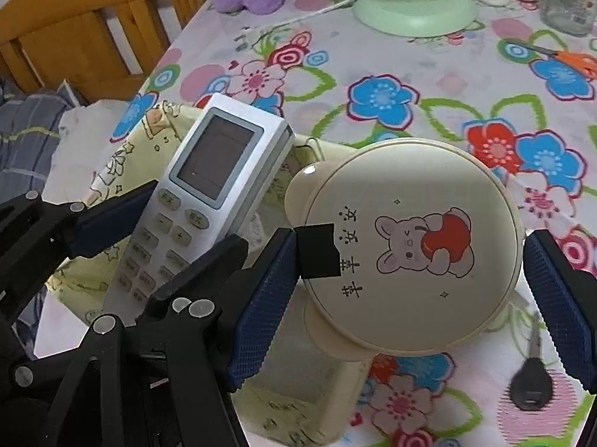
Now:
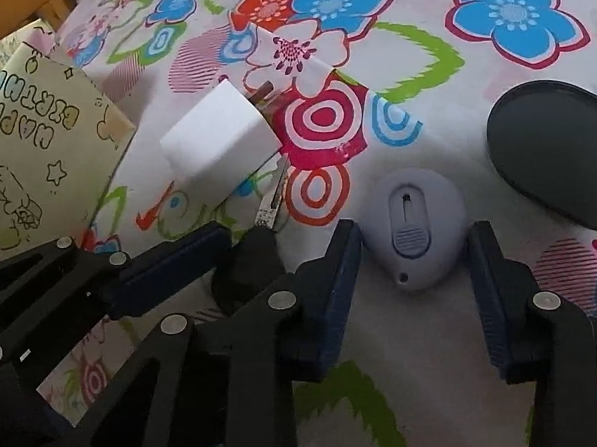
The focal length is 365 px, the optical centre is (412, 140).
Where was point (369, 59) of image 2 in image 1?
[587, 215]
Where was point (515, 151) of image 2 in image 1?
out of view
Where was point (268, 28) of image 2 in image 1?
[507, 171]
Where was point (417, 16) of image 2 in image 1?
out of view
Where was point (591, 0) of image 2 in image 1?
out of view
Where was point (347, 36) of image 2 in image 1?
[568, 194]
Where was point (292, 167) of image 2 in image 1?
hidden
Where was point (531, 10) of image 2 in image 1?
out of view
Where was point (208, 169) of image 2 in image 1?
hidden
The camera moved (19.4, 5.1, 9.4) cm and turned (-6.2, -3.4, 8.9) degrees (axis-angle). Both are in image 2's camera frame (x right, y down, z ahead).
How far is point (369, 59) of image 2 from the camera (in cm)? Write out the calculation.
Match in image 1: (587, 215)
Lens distortion: too large to triangulate
Depth ≈ 18.3 cm
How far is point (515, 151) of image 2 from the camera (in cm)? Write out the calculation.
Match in image 1: out of view, so can't triangulate
Depth ≈ 12.7 cm
